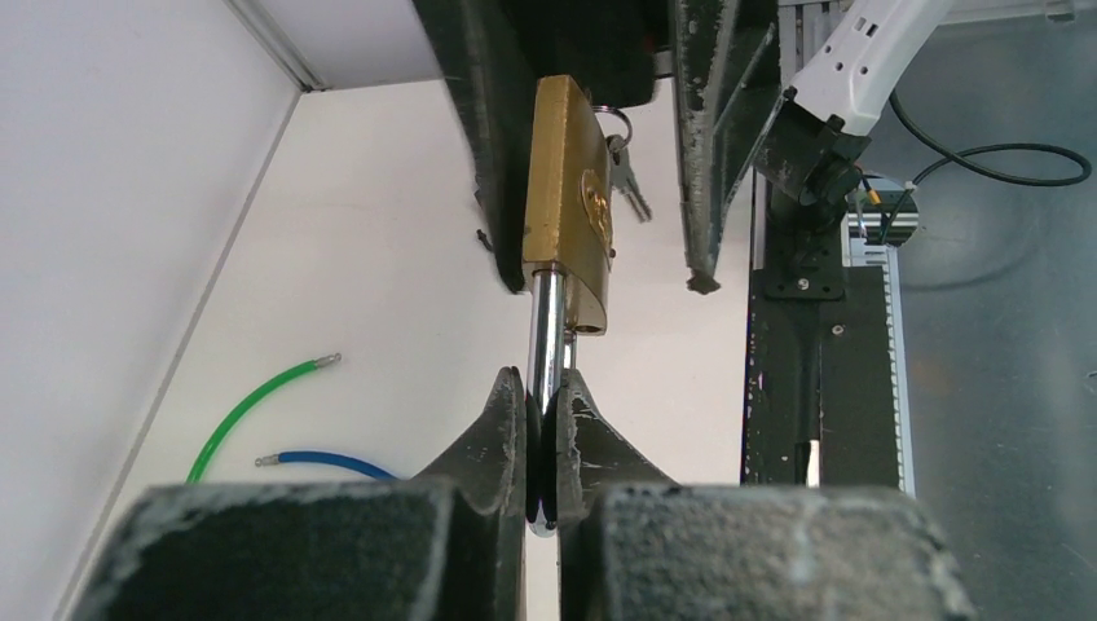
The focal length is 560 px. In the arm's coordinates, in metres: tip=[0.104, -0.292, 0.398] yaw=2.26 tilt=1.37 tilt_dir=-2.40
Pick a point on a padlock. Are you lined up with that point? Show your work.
Padlock: pixel (571, 194)
Spot straight below the gripper: (670, 534)
Gap right in the picture: about 0.016 m, after correcting for the viewing angle (in raw pixels, the point is left of the landing spot)
Gap up in the picture: about 0.034 m
Picture right, in the arm's axes = (cos(yaw), sin(yaw)) = (cos(2.26), sin(2.26)) = (-0.636, 0.772)
Picture up, in the arm's axes = (-sin(yaw), cos(yaw)) = (-0.772, -0.636)
Move = gap right * picture right + gap up * picture up = 0.016 * (-0.636, 0.772) + 0.034 * (-0.772, -0.636) = (-0.036, -0.009) m
Target = tip + move = (0.104, -0.292) + (-0.036, -0.009) = (0.068, -0.301) m
Length of the move = sqrt((-0.036)^2 + (-0.009)^2) = 0.037 m
Lined up (within 0.02 m)? 0.037 >= 0.02, so no
